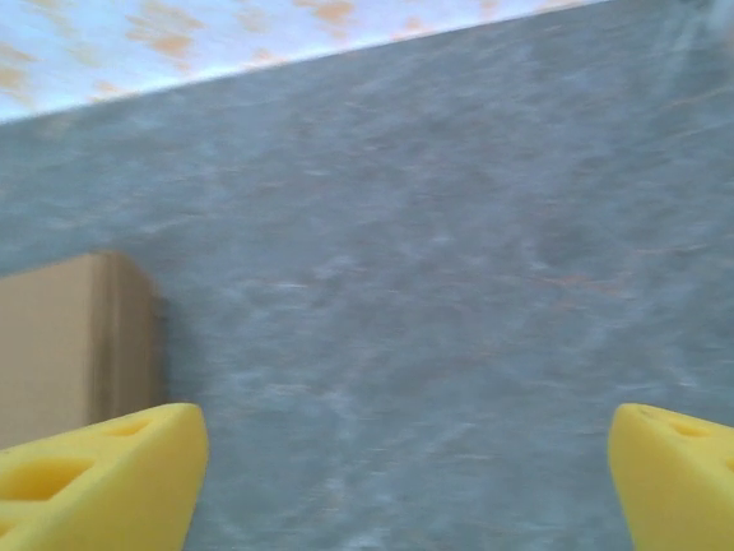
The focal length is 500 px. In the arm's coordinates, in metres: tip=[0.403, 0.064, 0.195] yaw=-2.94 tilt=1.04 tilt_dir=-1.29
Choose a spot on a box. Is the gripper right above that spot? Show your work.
Box: pixel (56, 341)
Where the gripper would land: (455, 512)
Gap right in the picture ≈ -0.191 m
Gap up in the picture ≈ 0.072 m
Picture right, in the arm's axes = (cos(yaw), sin(yaw)) = (cos(-2.94), sin(-2.94)) = (-0.980, -0.200)
Picture up, in the arm's axes = (-sin(yaw), cos(yaw)) = (0.200, -0.980)
Move = gap right × picture right + gap up × picture up = -0.191 × (-0.980, -0.200) + 0.072 × (0.200, -0.980) = (0.202, -0.032) m
Goal = tip + move = (0.403, 0.064) + (0.202, -0.032) = (0.605, 0.032) m
Distance to move = √(0.202² + (-0.032)²) = 0.205 m
Lined up (within 0.02 m)? 0.205 ≥ 0.02, so no
